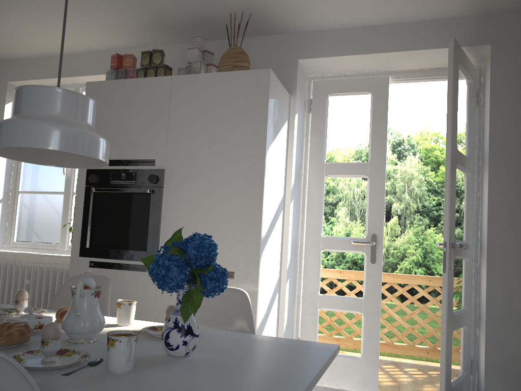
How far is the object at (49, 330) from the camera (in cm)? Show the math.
Endpoints: (41, 331), (61, 331)
Physical span ~ 5.1 cm
Apparent span = 61 - 41 = 20 px
Focal length ~ 450 px
Distance = focal length * physical span / apparent span = 450 * 5.1 / 20 = 114.8 cm
